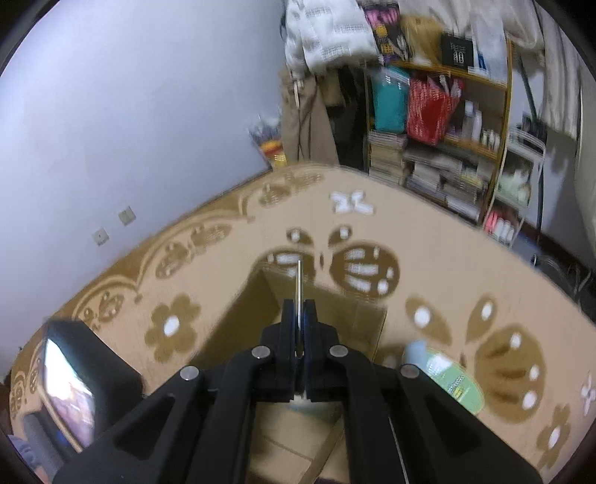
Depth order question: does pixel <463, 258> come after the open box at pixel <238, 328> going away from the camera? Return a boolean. True
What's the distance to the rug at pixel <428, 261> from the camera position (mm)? The depth is 340 millimetres.
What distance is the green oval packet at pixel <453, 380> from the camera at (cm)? The depth is 20.2 centimetres.
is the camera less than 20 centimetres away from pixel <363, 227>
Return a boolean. False
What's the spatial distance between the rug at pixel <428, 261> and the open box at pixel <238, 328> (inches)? Roughly 12.2 inches in a straight line.
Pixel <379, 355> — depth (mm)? Roughly 256 millimetres.
